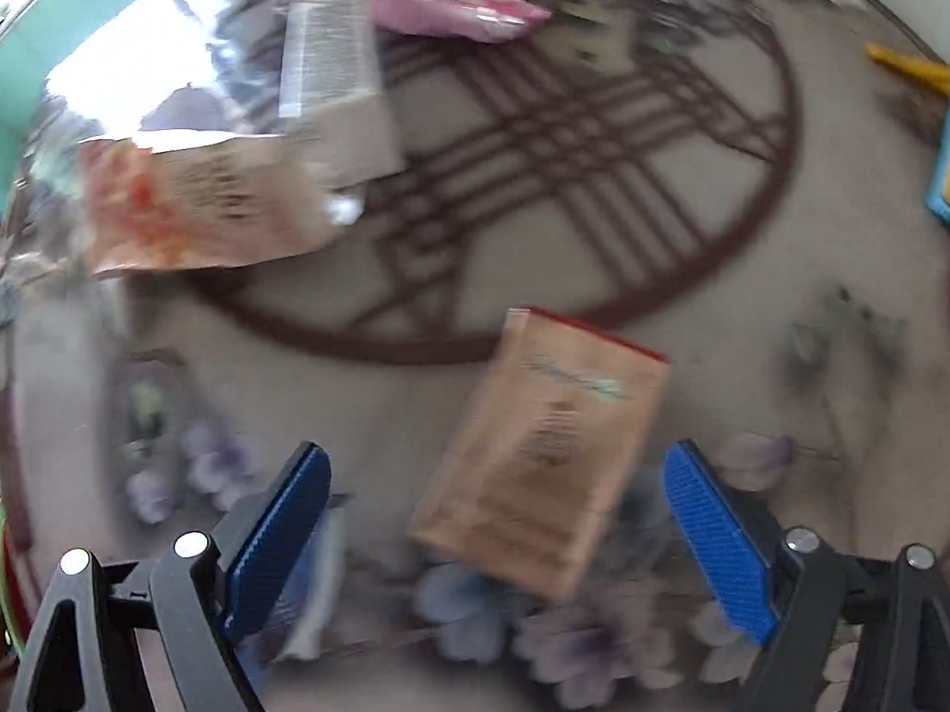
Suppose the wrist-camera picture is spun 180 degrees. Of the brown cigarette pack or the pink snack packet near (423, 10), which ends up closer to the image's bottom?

the pink snack packet

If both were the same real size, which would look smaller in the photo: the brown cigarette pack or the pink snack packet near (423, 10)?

the pink snack packet

